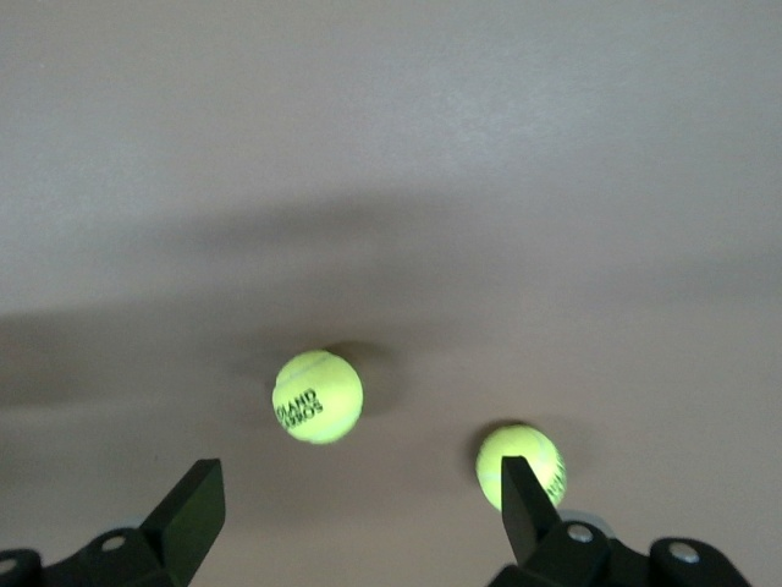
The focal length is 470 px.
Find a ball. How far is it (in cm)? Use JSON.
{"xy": [319, 391], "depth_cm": 34.9}
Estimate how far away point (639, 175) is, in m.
0.341
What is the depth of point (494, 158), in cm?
34.2
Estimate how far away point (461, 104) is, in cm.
33.3
